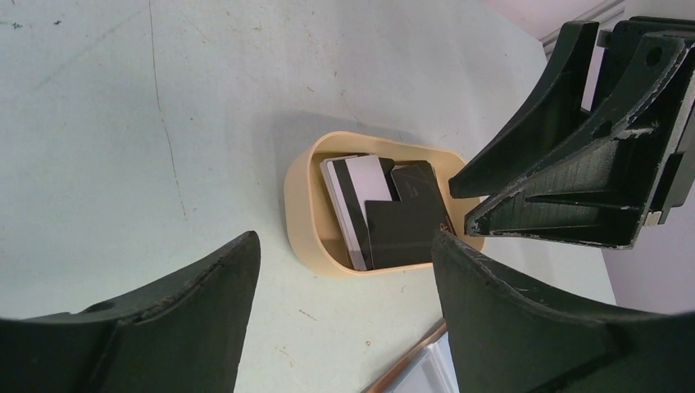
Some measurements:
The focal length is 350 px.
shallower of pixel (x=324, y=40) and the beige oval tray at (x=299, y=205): the beige oval tray at (x=299, y=205)
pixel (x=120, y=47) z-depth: 218 mm
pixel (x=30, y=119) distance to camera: 183 mm
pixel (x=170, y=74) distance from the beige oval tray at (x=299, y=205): 123 mm
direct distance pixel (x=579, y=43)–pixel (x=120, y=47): 271 mm
